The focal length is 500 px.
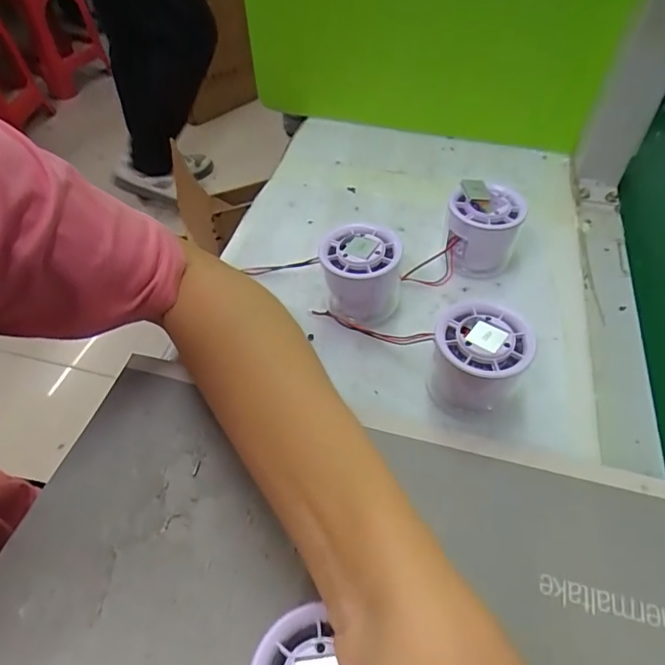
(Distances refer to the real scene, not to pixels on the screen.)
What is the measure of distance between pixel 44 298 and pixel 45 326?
2.3 centimetres

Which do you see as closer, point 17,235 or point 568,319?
point 17,235

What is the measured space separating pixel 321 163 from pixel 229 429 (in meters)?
0.343

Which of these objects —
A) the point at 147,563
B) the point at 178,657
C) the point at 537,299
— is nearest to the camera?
the point at 178,657

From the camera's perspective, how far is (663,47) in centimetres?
40.1

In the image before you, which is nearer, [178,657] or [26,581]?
[178,657]

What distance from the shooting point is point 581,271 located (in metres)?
0.416

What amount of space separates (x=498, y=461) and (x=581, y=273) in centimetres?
20.3

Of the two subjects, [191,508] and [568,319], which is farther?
[568,319]

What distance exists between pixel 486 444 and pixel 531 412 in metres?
0.044

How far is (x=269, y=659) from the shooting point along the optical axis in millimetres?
195

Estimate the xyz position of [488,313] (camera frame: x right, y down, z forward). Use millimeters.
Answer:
(96, -12, 308)

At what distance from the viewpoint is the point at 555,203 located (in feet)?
1.566

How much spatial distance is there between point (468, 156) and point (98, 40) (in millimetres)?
2203

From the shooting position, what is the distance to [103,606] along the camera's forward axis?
0.249 meters

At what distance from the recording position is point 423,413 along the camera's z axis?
32.6cm

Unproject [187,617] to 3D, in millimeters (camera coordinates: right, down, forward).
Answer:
(-71, 139, 244)

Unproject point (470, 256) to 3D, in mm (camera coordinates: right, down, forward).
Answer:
(110, -60, 397)

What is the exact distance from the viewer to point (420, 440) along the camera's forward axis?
1.014 ft

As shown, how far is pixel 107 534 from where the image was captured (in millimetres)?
273

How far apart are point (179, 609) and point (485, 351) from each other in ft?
0.691

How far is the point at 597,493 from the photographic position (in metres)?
0.283

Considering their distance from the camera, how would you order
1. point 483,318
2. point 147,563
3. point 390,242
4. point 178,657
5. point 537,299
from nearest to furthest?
point 178,657, point 147,563, point 483,318, point 390,242, point 537,299
